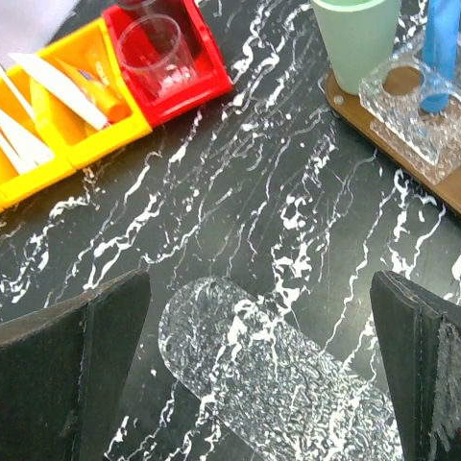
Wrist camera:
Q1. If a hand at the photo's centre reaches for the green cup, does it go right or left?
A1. Right.

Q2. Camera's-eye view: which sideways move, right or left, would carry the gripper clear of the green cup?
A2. Left.

